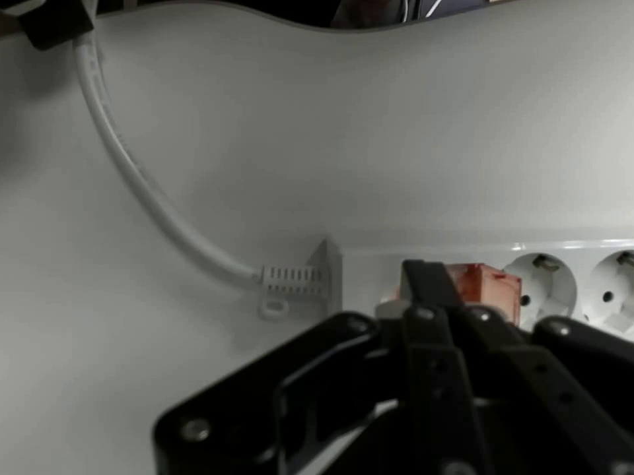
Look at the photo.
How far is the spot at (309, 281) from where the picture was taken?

21.4 cm

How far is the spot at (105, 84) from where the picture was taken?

20.9 cm

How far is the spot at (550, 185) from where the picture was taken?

23.6 cm

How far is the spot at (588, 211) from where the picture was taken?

23.9 cm

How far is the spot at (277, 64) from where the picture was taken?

21.5 cm

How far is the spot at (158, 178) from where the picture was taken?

21.8 cm

